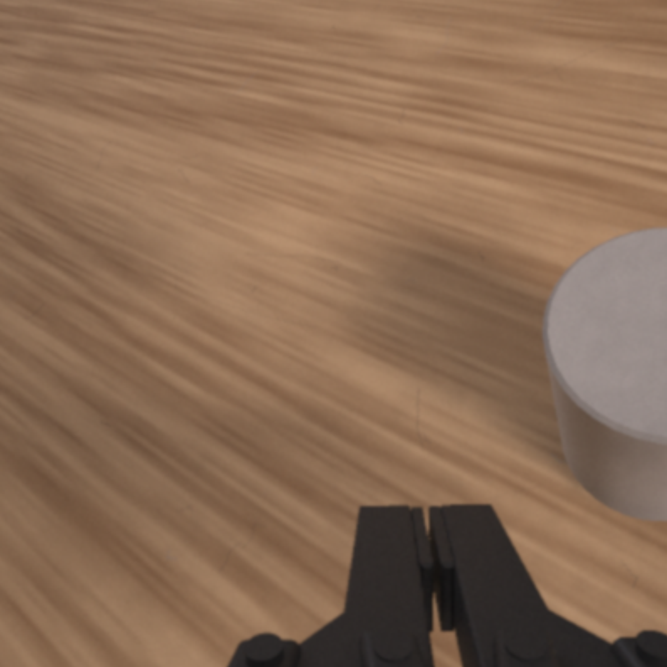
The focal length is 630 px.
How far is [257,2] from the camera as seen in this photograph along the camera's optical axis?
0.317 m

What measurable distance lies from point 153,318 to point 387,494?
0.119 meters

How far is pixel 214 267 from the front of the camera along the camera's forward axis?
24.7 cm

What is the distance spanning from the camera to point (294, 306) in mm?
224

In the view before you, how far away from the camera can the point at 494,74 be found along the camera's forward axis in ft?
0.784

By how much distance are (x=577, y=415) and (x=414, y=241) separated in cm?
11.5

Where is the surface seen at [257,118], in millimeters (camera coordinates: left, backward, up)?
(33, -277, 95)

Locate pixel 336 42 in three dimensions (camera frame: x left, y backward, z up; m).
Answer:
(-0.002, -0.281, 0.131)

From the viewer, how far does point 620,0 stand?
233 millimetres

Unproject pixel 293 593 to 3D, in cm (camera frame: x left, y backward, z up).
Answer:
(1.1, -18.0, -7.4)

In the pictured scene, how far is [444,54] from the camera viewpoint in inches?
9.98

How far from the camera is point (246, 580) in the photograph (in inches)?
7.36

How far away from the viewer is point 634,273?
11.4 centimetres

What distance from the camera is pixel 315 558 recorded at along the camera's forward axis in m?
0.182
